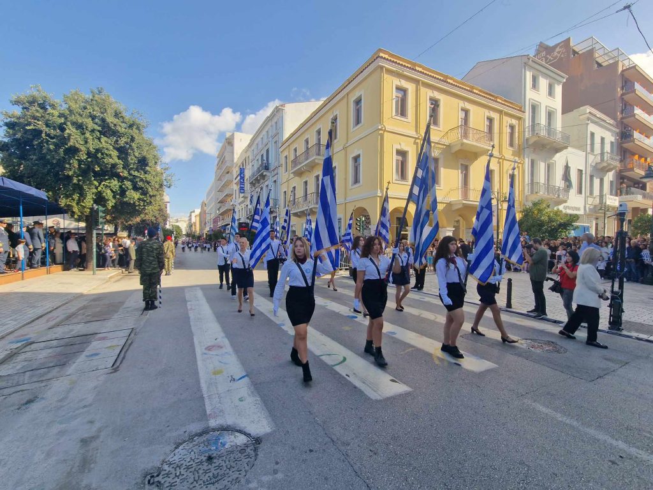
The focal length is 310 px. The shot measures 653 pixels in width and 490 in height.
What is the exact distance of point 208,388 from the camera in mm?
3697

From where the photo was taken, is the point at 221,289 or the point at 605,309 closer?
the point at 605,309

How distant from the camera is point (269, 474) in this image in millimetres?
2363

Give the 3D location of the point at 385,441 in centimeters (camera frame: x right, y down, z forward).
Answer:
(53, 175, 274)

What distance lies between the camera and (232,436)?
2816mm

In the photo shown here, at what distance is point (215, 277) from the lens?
49.4 ft

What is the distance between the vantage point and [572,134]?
28.3m

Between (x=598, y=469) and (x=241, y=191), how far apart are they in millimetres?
47521

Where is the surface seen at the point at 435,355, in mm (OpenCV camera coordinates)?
(1695, 1705, 4773)

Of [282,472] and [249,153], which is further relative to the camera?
[249,153]

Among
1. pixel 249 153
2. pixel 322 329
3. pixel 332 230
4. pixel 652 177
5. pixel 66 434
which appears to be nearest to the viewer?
pixel 66 434

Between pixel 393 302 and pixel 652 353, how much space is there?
201 inches

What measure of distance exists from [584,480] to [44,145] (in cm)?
1960

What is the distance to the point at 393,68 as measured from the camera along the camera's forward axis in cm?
1866

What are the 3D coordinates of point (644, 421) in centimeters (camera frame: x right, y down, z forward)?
(321, 178, 311)

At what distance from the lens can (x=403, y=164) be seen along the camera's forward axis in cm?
1966

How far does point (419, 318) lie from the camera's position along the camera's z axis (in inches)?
278

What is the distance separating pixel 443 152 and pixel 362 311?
16.9 metres

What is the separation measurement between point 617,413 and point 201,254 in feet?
142

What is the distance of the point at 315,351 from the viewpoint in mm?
4914

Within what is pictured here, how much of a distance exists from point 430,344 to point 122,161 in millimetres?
17280

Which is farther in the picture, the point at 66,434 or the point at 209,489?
the point at 66,434

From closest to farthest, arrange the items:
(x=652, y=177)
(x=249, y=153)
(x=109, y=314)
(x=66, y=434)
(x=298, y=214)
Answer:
(x=66, y=434)
(x=109, y=314)
(x=652, y=177)
(x=298, y=214)
(x=249, y=153)
